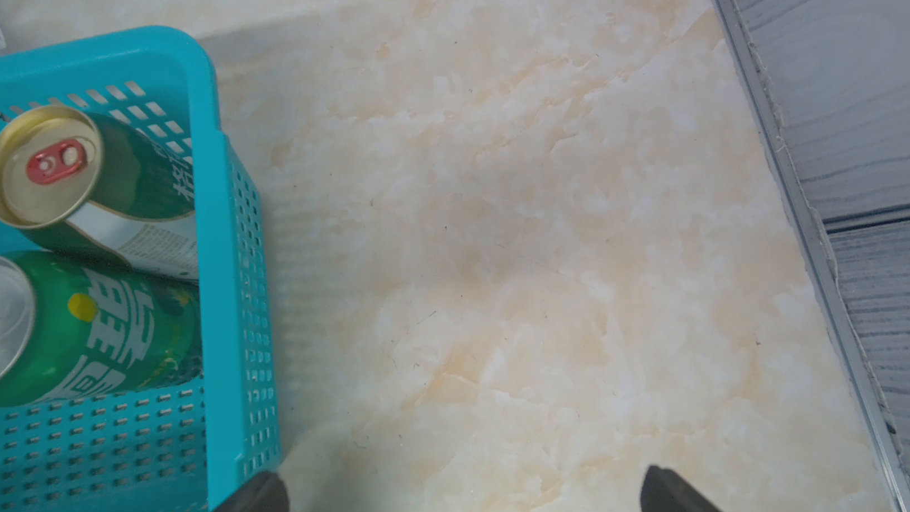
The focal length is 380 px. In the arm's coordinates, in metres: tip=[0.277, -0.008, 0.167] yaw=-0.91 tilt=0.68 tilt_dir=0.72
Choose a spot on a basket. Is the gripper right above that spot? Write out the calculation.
Basket: pixel (76, 484)
Where the gripper would land: (478, 397)
Gap right in the image ≈ -0.265 m
Gap up in the image ≈ -0.055 m
Image right, in the arm's axes = (cos(yaw), sin(yaw)) = (cos(-0.91), sin(-0.91)) = (0.614, -0.790)
Image up, in the arm's axes = (-sin(yaw), cos(yaw)) = (0.790, 0.614)
Move = gap right × image right + gap up × image up = -0.265 × (0.614, -0.790) + (-0.055) × (0.790, 0.614) = (-0.206, 0.176) m
Goal = tip + move = (0.277, -0.008) + (-0.206, 0.176) = (0.071, 0.168) m
Length of the move = √((-0.206)² + 0.176²) = 0.271 m
Lined up (within 0.02 m)? 0.271 ≥ 0.02, so no
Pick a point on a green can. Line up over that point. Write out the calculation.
Green can: pixel (50, 328)
Where the gripper would land: (478, 397)
Gap right in the image ≈ -0.173 m
Gap up in the image ≈ 0.035 m
Image right, in the arm's axes = (cos(yaw), sin(yaw)) = (cos(-0.91), sin(-0.91)) = (0.614, -0.790)
Image up, in the arm's axes = (-sin(yaw), cos(yaw)) = (0.790, 0.614)
Move = gap right × image right + gap up × image up = -0.173 × (0.614, -0.790) + 0.035 × (0.790, 0.614) = (-0.079, 0.158) m
Goal = tip + move = (0.277, -0.008) + (-0.079, 0.158) = (0.198, 0.150) m
Length of the move = √((-0.079)² + 0.158²) = 0.177 m
Already lined up (within 0.02 m)? 0.177 ≥ 0.02, so no
